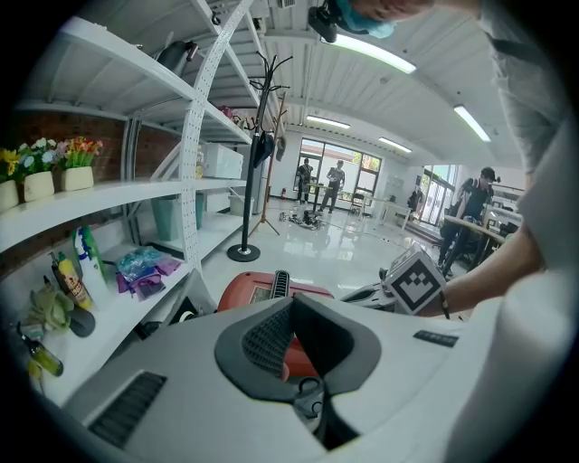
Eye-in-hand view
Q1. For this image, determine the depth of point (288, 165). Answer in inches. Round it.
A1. 183

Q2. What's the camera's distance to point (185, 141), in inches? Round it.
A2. 17

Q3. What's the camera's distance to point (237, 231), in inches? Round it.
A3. 63

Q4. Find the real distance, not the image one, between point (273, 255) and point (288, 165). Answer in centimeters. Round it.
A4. 427

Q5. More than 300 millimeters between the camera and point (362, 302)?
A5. no

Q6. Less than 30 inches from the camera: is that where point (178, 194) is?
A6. yes

